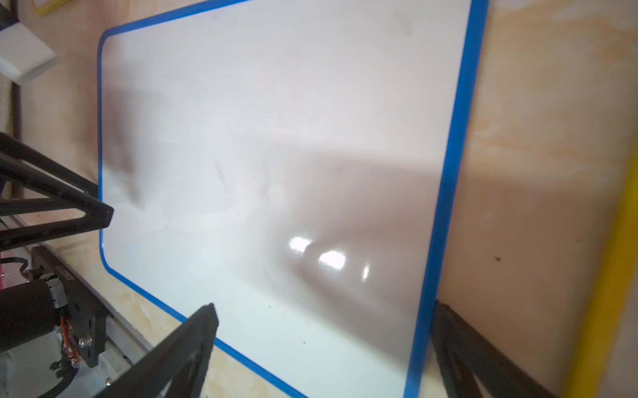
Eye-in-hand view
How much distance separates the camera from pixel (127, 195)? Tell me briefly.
Depth: 19.4 centimetres.
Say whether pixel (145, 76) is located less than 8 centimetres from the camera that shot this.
no
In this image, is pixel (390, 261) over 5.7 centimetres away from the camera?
yes
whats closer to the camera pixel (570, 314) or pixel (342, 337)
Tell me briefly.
Pixel (570, 314), I think.
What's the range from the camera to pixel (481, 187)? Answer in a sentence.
It's roughly 8.7 centimetres from the lens.
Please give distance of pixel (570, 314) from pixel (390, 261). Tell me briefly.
Just about 6.1 centimetres.
